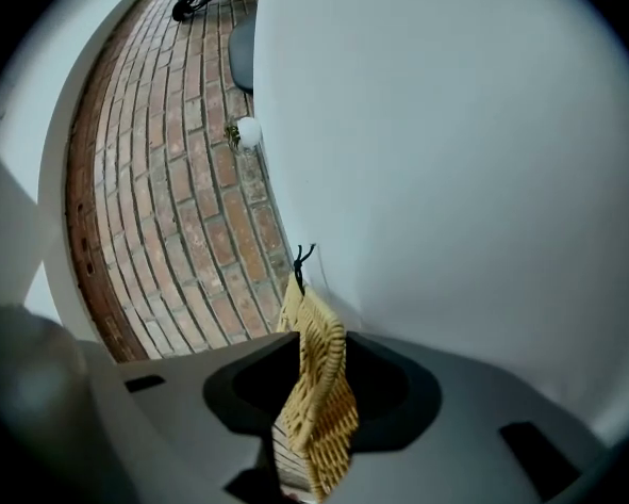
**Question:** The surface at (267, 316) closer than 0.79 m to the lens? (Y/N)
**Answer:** Y.

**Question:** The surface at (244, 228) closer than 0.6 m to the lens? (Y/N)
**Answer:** Y.

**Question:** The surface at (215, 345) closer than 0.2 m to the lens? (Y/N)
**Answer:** N.

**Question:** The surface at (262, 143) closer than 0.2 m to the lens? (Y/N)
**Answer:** N.

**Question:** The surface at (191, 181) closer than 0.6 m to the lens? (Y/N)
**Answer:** Y.

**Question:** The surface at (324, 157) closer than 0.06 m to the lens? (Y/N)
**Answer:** N.

